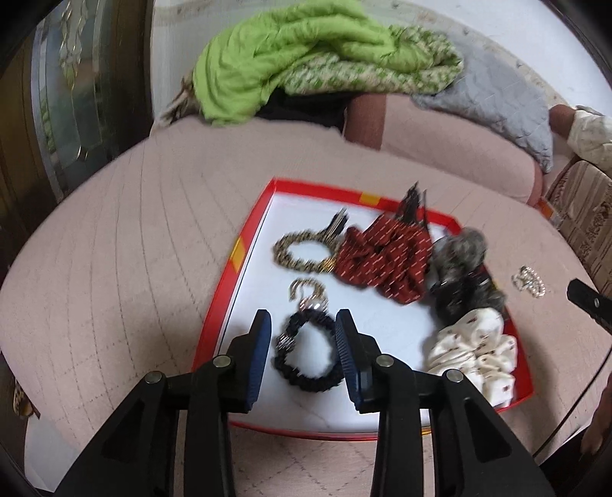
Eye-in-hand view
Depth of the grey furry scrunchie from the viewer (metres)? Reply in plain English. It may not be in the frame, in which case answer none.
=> Along the camera's viewing axis, the grey furry scrunchie is 0.168 m out.
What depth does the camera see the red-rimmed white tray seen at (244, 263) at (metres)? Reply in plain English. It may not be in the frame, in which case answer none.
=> Along the camera's viewing axis, the red-rimmed white tray seen at (244, 263) is 0.204 m out.
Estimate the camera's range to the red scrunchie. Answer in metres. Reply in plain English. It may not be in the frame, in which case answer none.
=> The scene depth at the red scrunchie is 0.190 m.
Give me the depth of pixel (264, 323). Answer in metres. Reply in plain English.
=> Measured from the camera, pixel (264, 323) is 0.114 m away.
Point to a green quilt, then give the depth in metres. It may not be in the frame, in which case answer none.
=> (306, 57), 0.509 m
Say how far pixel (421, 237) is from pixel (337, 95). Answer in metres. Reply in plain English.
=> Pixel (421, 237) and pixel (337, 95) sit about 0.563 m from each other.
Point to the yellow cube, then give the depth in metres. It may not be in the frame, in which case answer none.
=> none
